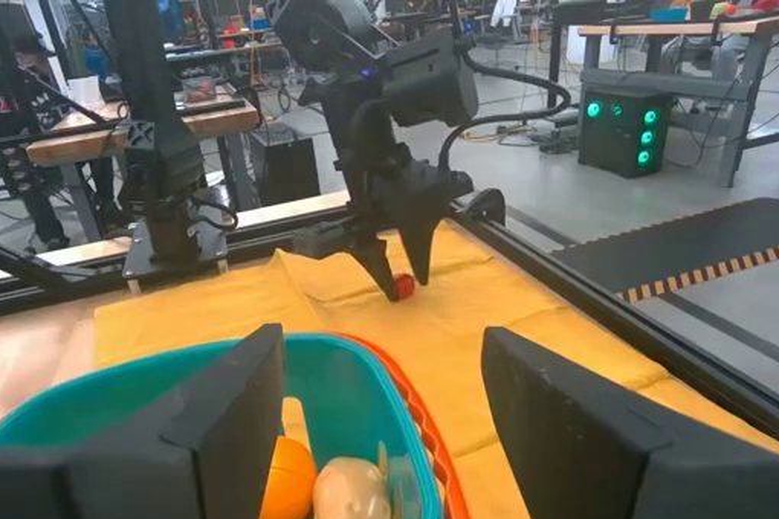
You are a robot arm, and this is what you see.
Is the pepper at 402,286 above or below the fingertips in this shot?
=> above
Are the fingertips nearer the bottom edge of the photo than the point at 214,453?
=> no
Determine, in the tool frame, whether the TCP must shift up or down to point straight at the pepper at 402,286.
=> down
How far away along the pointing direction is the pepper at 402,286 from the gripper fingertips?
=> ~14.4 inches
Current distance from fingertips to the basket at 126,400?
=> ~9.0 inches
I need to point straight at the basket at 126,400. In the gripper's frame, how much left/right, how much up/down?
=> left 5.3 inches; down 4.5 inches
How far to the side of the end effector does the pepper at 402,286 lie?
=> right 2.0 inches
